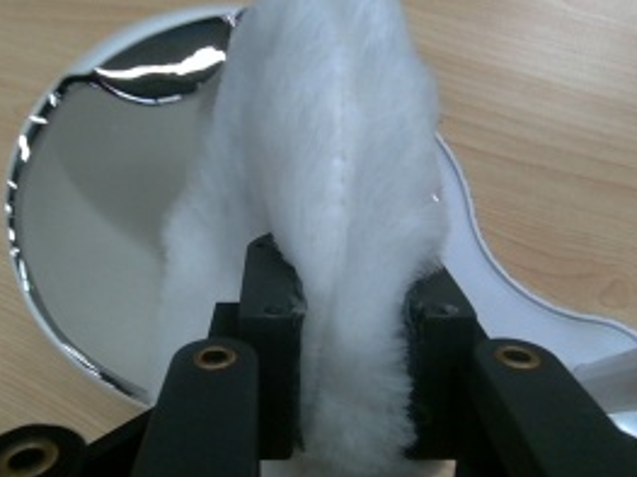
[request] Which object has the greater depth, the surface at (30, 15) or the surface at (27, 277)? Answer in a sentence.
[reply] It's the surface at (30, 15).
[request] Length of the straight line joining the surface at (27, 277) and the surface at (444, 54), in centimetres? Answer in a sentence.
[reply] That's roughly 23.5cm.
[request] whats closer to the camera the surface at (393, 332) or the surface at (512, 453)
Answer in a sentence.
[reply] It looks like the surface at (512, 453) is nearer.
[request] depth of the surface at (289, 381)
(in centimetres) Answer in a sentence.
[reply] It's 8.1cm away.
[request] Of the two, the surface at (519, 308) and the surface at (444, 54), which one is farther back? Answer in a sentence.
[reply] The surface at (444, 54) is the more distant one.
